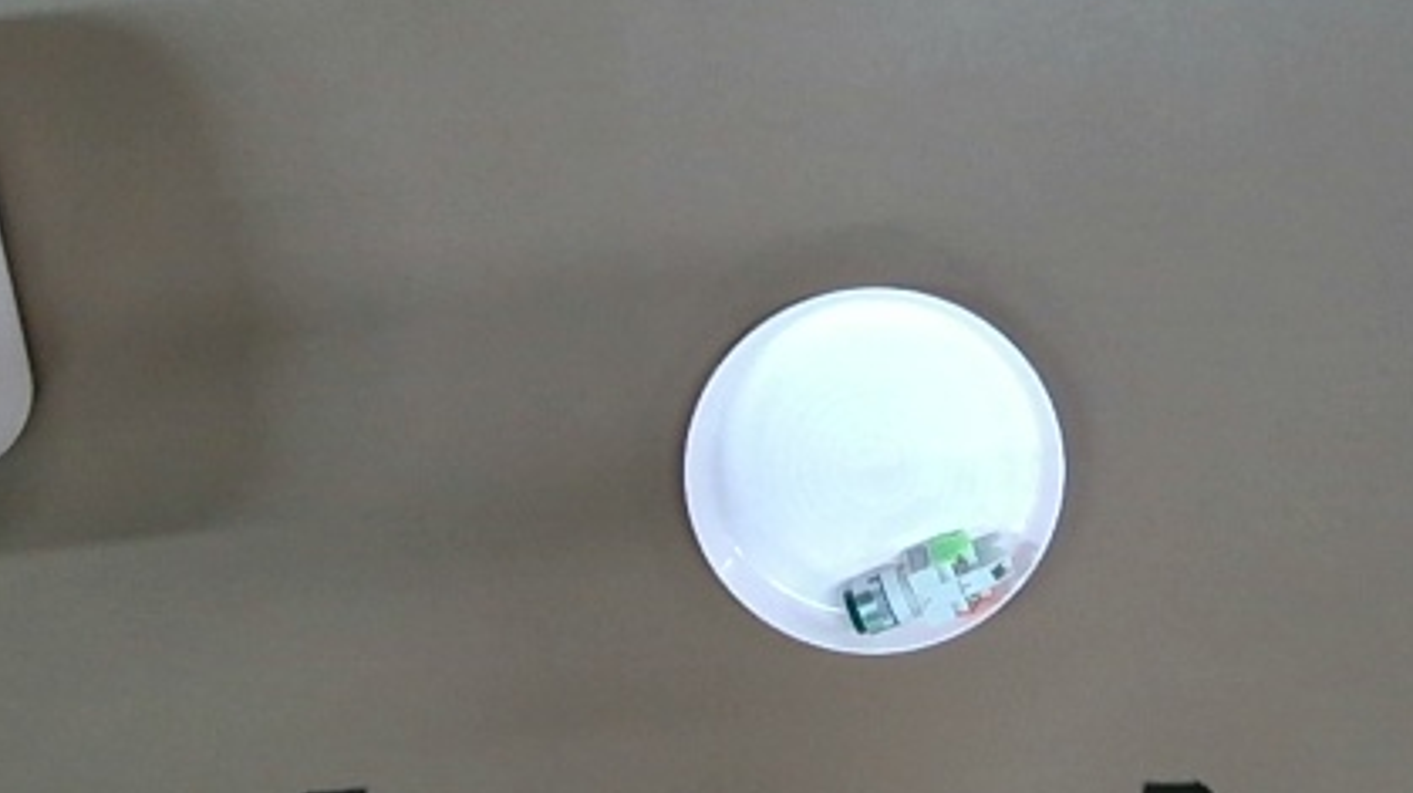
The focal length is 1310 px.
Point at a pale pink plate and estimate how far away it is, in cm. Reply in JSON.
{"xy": [821, 403], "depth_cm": 63.8}
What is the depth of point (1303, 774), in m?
0.68
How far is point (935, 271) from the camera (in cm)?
63.4
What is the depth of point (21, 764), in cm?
67.9
